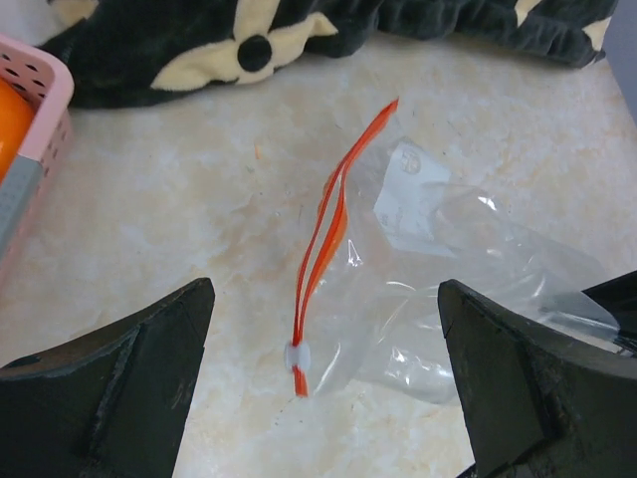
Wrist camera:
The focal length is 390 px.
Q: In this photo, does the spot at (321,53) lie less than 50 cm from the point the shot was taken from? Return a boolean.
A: True
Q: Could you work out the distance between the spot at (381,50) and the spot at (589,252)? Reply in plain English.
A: In the real scene, the spot at (381,50) and the spot at (589,252) are separated by 37.3 cm, point to point.
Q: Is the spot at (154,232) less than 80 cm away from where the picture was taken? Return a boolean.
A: True
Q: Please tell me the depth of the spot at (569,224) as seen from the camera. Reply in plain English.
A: The depth of the spot at (569,224) is 50.1 cm.
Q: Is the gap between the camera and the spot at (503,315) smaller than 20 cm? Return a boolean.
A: True
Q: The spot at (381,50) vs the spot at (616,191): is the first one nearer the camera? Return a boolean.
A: True
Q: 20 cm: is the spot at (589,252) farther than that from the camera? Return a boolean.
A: True
